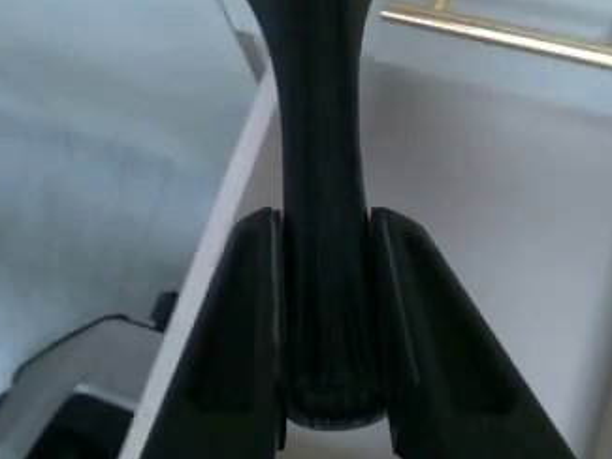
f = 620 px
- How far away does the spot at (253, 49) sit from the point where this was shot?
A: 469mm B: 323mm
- A: 469mm
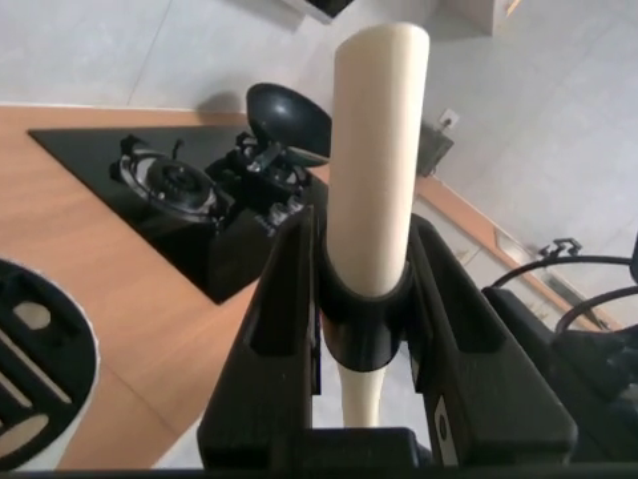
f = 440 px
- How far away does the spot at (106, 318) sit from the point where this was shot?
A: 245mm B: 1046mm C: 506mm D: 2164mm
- C: 506mm
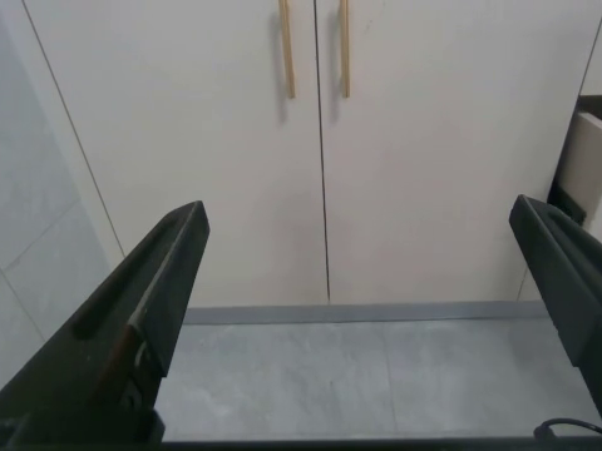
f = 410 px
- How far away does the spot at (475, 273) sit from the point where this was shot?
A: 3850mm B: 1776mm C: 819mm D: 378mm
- C: 819mm
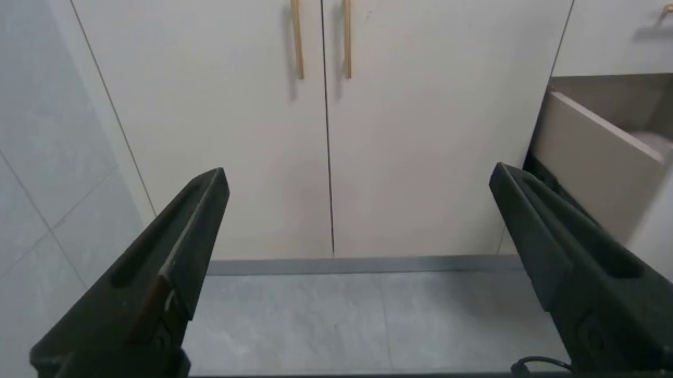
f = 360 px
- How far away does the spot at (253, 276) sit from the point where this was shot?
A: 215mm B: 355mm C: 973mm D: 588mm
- C: 973mm
